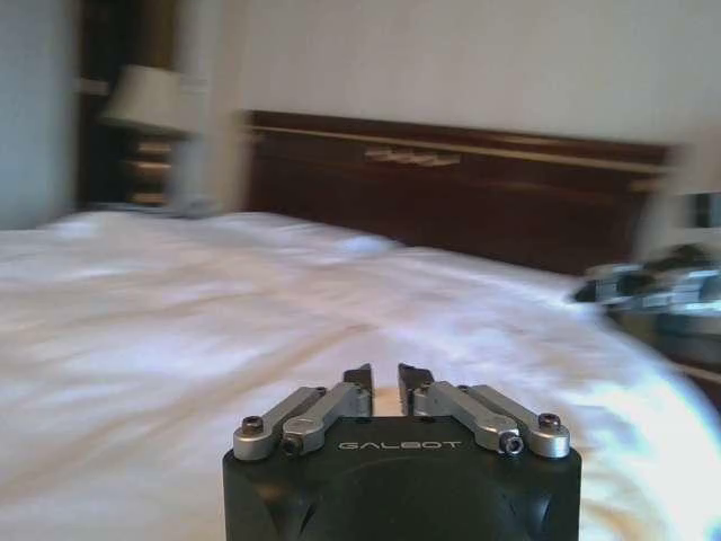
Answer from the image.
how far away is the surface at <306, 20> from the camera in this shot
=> It's roughly 219.2 centimetres from the lens.
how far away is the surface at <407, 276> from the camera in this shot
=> It's roughly 114.0 centimetres from the lens.
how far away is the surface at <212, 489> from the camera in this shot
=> It's roughly 39.9 centimetres from the lens.
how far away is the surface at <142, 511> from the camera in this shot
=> It's roughly 35.9 centimetres from the lens.
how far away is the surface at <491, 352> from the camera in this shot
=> It's roughly 83.6 centimetres from the lens.
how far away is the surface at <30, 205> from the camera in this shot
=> It's roughly 309.5 centimetres from the lens.
